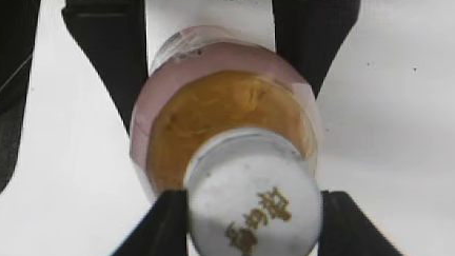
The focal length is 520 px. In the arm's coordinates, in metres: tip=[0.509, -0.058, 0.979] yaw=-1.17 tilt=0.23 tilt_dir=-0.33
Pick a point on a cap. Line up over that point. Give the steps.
Cap: at (253, 221)
Where the gripper would land: (255, 233)
Offset right in the picture ≈ -0.003 m
Offset up in the picture ≈ 0.010 m
Picture right, in the arm's axes = (cos(yaw), sin(yaw)) = (cos(-1.17), sin(-1.17)) = (0.390, -0.921)
Picture up, in the arm's axes = (-sin(yaw), cos(yaw)) = (0.921, 0.390)
Move = offset right × picture right + offset up × picture up = -0.003 × (0.390, -0.921) + 0.010 × (0.921, 0.390) = (0.008, 0.007) m
Target = tip + move = (0.509, -0.058) + (0.008, 0.007) = (0.517, -0.051) m
Length of the move = √(0.008² + 0.007²) = 0.011 m
Lined up already (within 0.02 m)? 0.011 < 0.02, so yes
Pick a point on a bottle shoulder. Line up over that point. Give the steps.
Bottle shoulder: at (228, 117)
Where the gripper would land: (255, 233)
Offset right in the picture ≈ -0.004 m
Offset up in the picture ≈ 0.023 m
Picture right, in the arm's axes = (cos(yaw), sin(yaw)) = (cos(-1.17), sin(-1.17)) = (0.390, -0.921)
Picture up, in the arm's axes = (-sin(yaw), cos(yaw)) = (0.921, 0.390)
Move = offset right × picture right + offset up × picture up = -0.004 × (0.390, -0.921) + 0.023 × (0.921, 0.390) = (0.020, 0.013) m
Target = tip + move = (0.509, -0.058) + (0.020, 0.013) = (0.529, -0.045) m
Length of the move = √(0.020² + 0.013²) = 0.024 m
Lined up already (within 0.02 m)? 0.024 ≥ 0.02, so no
